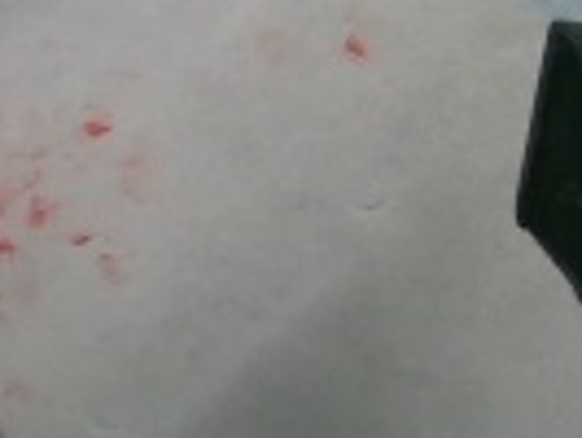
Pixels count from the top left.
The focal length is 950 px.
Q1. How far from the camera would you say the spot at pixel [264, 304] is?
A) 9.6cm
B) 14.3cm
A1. B

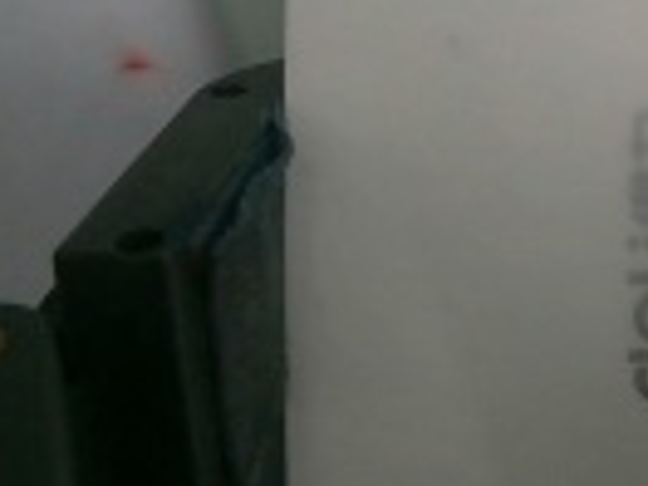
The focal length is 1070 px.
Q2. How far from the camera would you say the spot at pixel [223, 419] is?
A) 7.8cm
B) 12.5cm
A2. A

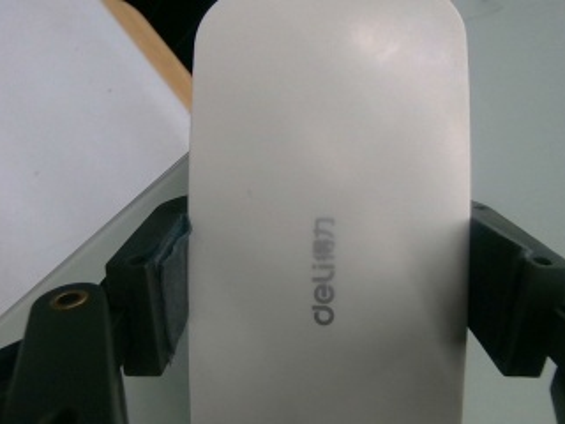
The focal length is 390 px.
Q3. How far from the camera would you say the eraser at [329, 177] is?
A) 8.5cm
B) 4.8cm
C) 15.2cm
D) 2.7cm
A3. A

